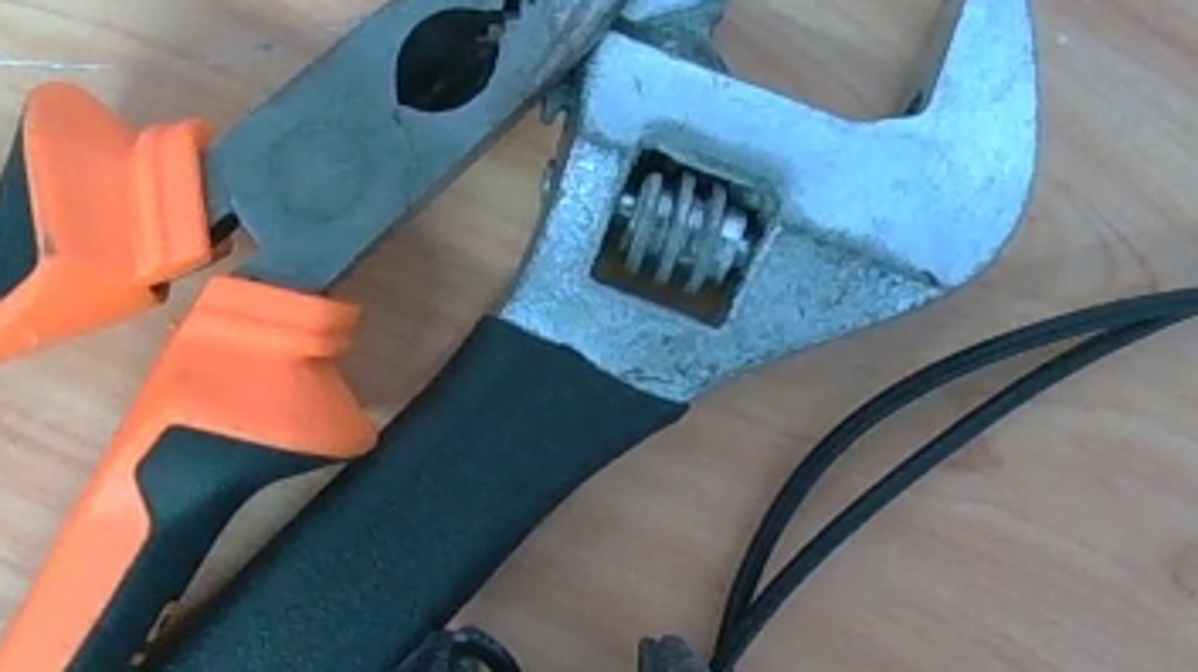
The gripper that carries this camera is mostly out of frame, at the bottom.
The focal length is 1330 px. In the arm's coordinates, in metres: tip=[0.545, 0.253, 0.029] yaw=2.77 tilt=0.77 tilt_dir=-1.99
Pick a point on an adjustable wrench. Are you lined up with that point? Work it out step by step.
Adjustable wrench: pixel (734, 225)
Spot straight below the gripper: (506, 654)
Offset right in the image ≈ 0.024 m
Offset up in the image ≈ 0.048 m
Image right, in the arm's axes = (cos(yaw), sin(yaw)) = (cos(2.77), sin(2.77)) = (-0.932, 0.363)
Image up, in the arm's axes = (-sin(yaw), cos(yaw)) = (-0.363, -0.932)
Move = offset right × image right + offset up × image up = 0.024 × (-0.932, 0.363) + 0.048 × (-0.363, -0.932) = (-0.040, -0.036) m
Target = tip + move = (0.545, 0.253) + (-0.040, -0.036) = (0.505, 0.217) m
Length of the move = √((-0.040)² + (-0.036)²) = 0.054 m
Lined up (within 0.02 m)? 0.054 ≥ 0.02, so no
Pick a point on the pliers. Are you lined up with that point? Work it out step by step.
Pliers: pixel (103, 212)
Spot straight below the gripper: (506, 654)
Offset right in the image ≈ -0.038 m
Offset up in the image ≈ 0.048 m
Image right, in the arm's axes = (cos(yaw), sin(yaw)) = (cos(2.77), sin(2.77)) = (-0.932, 0.363)
Image up, in the arm's axes = (-sin(yaw), cos(yaw)) = (-0.363, -0.932)
Move = offset right × image right + offset up × image up = -0.038 × (-0.932, 0.363) + 0.048 × (-0.363, -0.932) = (0.018, -0.059) m
Target = tip + move = (0.545, 0.253) + (0.018, -0.059) = (0.563, 0.194) m
Length of the move = √(0.018² + (-0.059)²) = 0.062 m
Lined up (within 0.02 m)? 0.062 ≥ 0.02, so no
